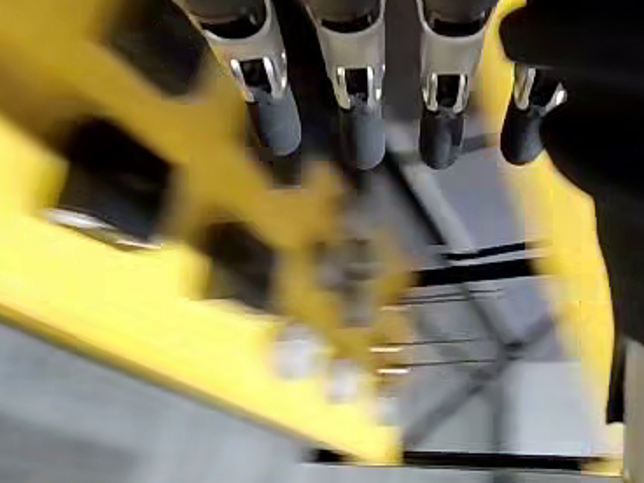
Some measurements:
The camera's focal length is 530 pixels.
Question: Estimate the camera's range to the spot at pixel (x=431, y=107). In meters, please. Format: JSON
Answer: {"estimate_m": 0.157}

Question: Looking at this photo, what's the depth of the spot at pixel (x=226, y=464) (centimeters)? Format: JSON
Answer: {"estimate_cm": 93.1}

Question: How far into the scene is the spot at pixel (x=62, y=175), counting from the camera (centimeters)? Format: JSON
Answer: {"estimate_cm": 53.5}

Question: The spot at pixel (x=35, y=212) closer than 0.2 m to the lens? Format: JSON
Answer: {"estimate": false}

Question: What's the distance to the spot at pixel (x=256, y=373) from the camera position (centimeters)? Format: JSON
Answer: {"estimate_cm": 71.1}

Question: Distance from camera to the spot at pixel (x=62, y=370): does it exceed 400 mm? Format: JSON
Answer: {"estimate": true}

